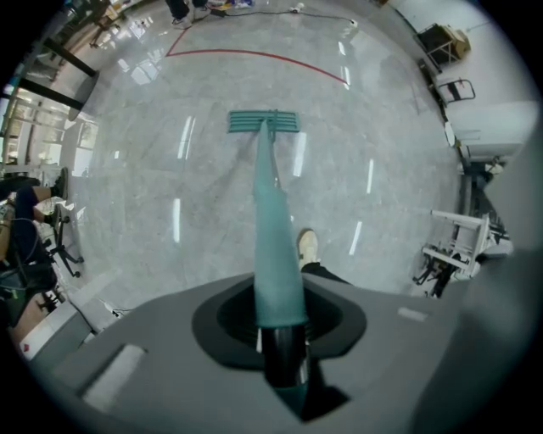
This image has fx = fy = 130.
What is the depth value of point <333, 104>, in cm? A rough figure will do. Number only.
53
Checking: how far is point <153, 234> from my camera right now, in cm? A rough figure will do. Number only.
51
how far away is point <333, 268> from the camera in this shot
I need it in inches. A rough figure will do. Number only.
28
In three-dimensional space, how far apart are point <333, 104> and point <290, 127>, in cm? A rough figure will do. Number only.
33
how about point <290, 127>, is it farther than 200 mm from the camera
Yes
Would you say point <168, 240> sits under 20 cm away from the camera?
No
